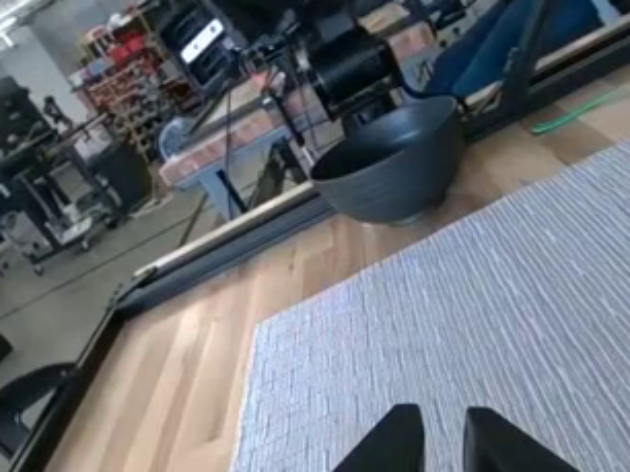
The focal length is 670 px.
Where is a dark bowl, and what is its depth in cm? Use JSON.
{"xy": [383, 174], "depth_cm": 55.5}
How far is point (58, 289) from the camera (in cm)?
406.9
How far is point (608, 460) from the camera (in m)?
0.291
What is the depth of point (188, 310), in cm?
72.7
